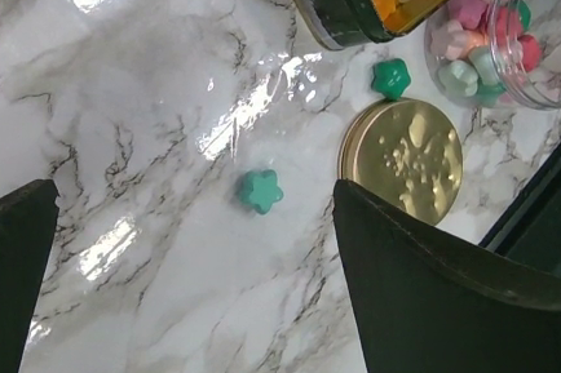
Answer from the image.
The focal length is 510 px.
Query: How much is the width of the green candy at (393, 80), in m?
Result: 0.02 m.
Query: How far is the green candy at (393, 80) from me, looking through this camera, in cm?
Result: 29 cm.
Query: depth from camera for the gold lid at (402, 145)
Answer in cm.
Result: 30 cm.
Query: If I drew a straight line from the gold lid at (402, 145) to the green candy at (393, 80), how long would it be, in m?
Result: 0.04 m.
